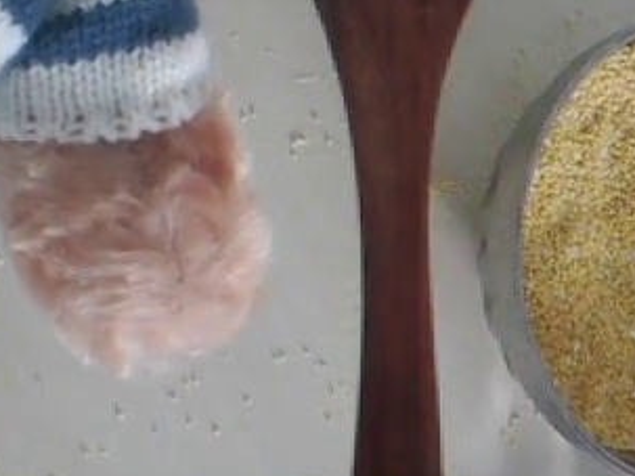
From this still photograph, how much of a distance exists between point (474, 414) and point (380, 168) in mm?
239

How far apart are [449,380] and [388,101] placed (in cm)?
23.1

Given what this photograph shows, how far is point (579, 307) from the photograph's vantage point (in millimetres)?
301

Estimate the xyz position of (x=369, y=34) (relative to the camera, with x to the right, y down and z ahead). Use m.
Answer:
(0.006, -0.023, 0.119)

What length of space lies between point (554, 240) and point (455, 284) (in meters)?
0.048

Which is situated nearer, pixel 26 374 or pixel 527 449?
pixel 26 374

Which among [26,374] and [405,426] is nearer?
[405,426]

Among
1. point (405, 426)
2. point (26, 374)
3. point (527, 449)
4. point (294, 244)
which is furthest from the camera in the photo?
point (527, 449)

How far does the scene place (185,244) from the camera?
16.3 cm

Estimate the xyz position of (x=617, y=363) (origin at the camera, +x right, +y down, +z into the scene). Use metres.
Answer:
(0.091, 0.038, 0.308)

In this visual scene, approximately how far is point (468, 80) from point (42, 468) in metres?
0.178

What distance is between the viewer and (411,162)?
115 mm

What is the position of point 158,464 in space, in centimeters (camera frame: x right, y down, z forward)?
(-4.7, 6.7, 31.0)

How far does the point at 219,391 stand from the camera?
12.40 inches

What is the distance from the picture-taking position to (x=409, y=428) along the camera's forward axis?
4.11 inches

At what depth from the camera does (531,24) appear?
0.346 metres

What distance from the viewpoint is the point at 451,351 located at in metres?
0.338

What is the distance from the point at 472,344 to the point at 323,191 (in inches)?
2.83

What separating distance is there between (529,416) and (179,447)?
0.118m

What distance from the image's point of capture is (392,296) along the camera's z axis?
11.0 cm

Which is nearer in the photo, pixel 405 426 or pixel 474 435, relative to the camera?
pixel 405 426

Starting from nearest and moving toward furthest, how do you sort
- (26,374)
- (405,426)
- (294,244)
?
1. (405,426)
2. (26,374)
3. (294,244)

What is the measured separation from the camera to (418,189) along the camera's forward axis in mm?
114
